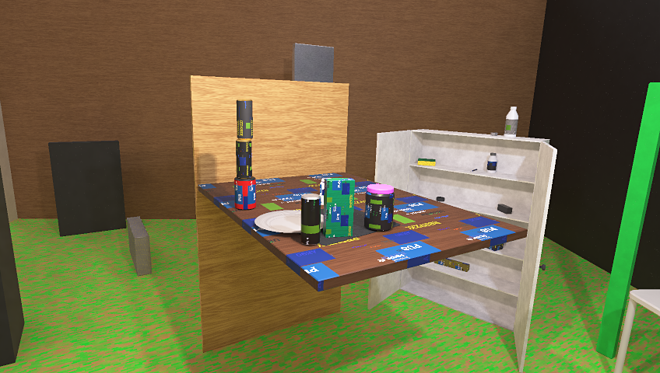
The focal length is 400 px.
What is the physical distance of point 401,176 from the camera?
2.398m

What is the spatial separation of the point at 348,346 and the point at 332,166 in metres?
0.926

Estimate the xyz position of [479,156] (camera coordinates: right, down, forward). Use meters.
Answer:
(0.874, -0.175, 2.317)

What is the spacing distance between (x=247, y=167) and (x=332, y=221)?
15.92 inches

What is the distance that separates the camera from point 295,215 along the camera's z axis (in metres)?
1.310

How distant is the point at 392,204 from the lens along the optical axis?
1.194 metres

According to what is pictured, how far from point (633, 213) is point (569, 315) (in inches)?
33.00

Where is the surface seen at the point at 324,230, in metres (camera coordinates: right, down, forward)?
(-0.017, 0.127, 1.150)

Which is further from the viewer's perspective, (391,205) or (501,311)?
(501,311)

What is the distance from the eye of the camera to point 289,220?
127.0 centimetres

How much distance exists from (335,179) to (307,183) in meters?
0.732

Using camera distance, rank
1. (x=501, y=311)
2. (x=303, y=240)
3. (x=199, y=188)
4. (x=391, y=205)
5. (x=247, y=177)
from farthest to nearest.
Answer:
(x=501, y=311), (x=199, y=188), (x=247, y=177), (x=391, y=205), (x=303, y=240)

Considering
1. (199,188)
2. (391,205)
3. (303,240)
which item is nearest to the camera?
(303,240)

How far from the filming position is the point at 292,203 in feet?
4.866

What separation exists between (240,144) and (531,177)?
159.7 centimetres

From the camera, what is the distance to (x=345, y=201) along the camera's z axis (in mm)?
1122

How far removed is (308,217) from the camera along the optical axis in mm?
1048

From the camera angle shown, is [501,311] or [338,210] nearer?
[338,210]

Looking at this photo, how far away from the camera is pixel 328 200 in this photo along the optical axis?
3.638 ft

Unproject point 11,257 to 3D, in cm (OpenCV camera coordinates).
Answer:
(-157.8, 35.2, 196.6)

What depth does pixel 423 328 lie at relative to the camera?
2193 mm

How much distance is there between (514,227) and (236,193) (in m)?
0.927
